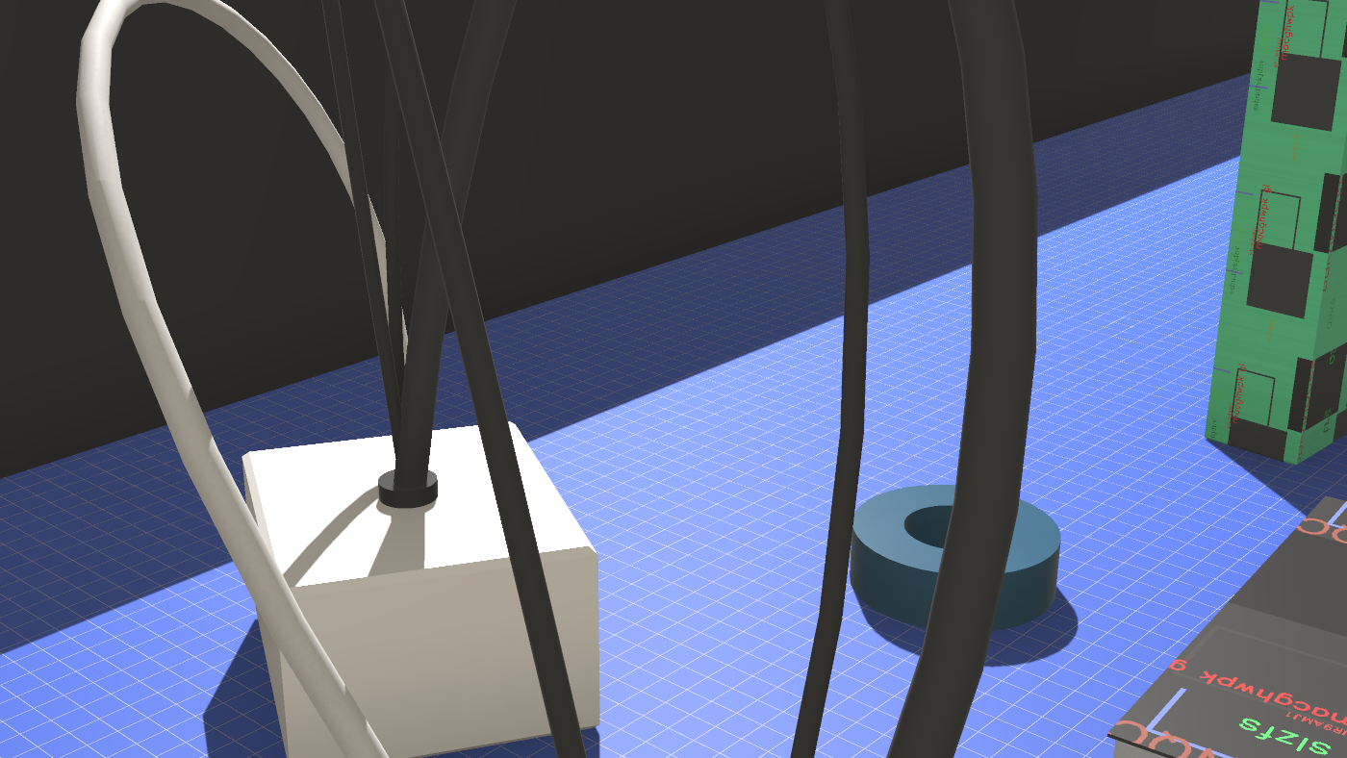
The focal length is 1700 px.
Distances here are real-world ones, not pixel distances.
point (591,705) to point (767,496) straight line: 6.3 in
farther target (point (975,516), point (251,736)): point (251,736)
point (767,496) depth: 23.3 in
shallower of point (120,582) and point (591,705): point (591,705)
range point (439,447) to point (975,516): 11.2 in
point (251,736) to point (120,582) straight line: 4.1 in
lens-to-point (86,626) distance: 19.8 in
